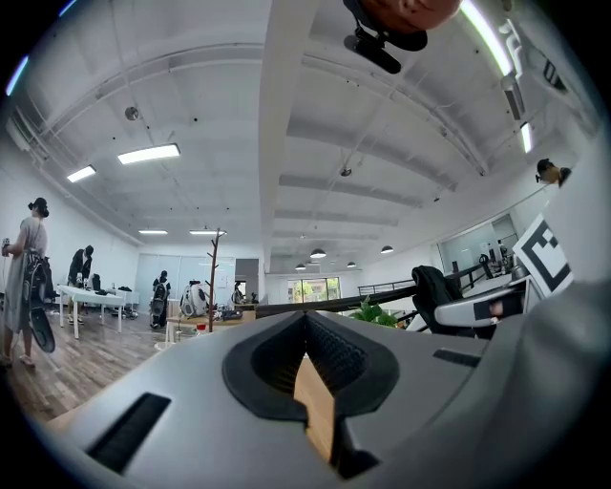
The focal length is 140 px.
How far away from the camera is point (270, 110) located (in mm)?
722

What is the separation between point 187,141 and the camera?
1.852m

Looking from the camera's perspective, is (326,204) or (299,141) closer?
(299,141)

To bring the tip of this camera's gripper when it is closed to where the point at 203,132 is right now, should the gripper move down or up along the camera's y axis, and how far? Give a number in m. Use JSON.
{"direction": "up", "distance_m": 1.952}

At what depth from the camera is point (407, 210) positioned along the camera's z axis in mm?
4966

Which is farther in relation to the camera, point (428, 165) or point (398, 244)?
point (398, 244)

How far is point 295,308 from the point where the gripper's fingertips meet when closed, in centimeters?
72.6

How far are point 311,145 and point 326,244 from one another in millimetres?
4750

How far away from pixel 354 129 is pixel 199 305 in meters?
3.630

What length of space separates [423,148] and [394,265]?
493.8 cm

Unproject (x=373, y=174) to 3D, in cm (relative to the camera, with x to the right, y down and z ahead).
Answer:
(173.7, -176.4, 328.6)

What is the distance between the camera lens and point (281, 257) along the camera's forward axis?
6295mm

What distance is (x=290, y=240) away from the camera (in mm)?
6186

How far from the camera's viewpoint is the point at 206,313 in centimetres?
161.6

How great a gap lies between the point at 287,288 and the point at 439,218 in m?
6.926

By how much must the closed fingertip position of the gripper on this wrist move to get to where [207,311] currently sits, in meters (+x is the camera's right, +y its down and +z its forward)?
(-1.389, 0.916, 1.580)

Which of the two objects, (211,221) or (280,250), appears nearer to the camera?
(211,221)

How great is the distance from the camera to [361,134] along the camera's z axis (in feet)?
7.148

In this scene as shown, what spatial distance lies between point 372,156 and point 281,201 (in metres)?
2.629

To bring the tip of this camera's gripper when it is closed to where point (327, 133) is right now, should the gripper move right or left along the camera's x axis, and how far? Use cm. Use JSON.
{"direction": "right", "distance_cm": 38.8}

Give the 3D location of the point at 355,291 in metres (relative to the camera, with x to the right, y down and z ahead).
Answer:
(2.259, 2.211, 6.163)

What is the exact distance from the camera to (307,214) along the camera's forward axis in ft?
15.684

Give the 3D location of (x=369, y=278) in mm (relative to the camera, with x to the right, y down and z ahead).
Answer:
(2913, 1605, 6136)

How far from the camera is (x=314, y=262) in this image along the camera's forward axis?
6685 mm

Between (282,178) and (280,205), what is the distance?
1.083 meters

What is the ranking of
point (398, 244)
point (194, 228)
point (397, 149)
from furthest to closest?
1. point (398, 244)
2. point (194, 228)
3. point (397, 149)

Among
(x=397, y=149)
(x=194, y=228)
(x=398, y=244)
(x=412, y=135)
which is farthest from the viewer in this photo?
(x=398, y=244)
